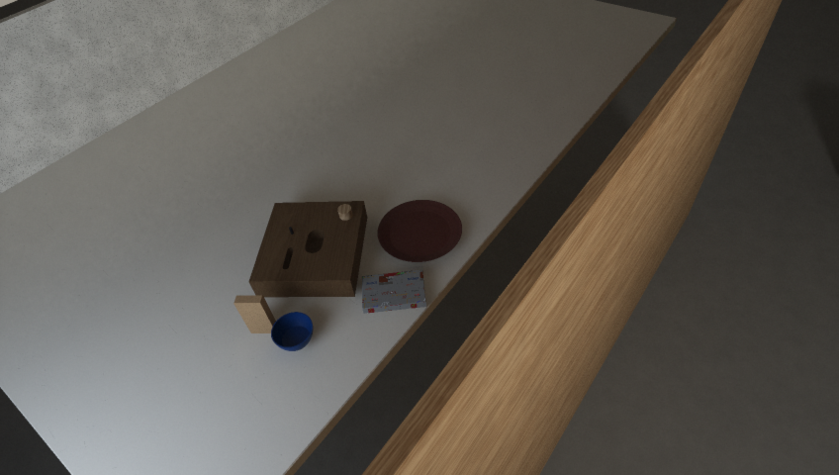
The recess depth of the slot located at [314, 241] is 1 in.
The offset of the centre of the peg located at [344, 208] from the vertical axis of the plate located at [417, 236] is 6 in.
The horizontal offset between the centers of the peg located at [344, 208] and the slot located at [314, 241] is 3 in.
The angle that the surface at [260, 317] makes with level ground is 90°.
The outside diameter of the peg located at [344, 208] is 1 in.
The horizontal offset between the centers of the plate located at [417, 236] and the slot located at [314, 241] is 8 in.
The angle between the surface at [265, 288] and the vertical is 0°.
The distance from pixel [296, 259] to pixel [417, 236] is 10 in.
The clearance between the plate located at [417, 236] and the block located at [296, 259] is 1 in.
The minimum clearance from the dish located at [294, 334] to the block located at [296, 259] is 2 in.
